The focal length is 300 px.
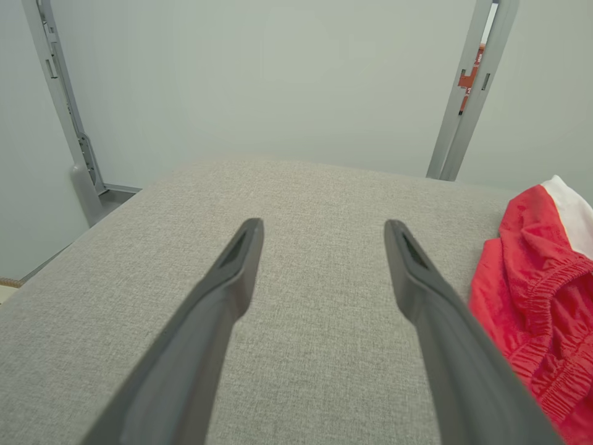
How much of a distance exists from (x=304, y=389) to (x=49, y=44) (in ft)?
2.52

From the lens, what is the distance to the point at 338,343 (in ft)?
0.71

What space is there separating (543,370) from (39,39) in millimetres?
865

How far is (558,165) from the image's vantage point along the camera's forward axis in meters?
0.67

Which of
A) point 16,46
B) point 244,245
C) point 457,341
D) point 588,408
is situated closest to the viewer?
point 457,341

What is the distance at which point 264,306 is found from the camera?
243 mm

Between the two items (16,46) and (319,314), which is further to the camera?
(16,46)

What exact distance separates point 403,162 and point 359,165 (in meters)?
0.11

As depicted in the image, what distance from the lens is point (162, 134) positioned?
2.790 ft

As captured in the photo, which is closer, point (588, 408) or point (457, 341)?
point (457, 341)

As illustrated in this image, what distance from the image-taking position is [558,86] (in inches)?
23.11

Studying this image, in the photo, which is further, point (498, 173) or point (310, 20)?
point (498, 173)

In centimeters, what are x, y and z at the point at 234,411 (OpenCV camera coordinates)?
(-3.7, 11.4, 18.7)

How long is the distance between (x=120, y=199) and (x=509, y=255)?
107.7cm

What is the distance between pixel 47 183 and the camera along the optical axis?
646mm

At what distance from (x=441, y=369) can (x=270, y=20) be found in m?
0.76

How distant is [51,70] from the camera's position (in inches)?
23.51

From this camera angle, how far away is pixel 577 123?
0.62 metres

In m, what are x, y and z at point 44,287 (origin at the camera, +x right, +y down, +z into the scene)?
(-0.219, 0.056, 0.270)

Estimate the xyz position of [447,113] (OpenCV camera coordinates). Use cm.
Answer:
(35.3, -25.4, 67.0)

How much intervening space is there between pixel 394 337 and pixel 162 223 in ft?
0.86

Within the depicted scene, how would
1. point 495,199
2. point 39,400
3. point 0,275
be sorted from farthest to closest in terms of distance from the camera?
point 0,275, point 495,199, point 39,400

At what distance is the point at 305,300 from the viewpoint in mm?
247
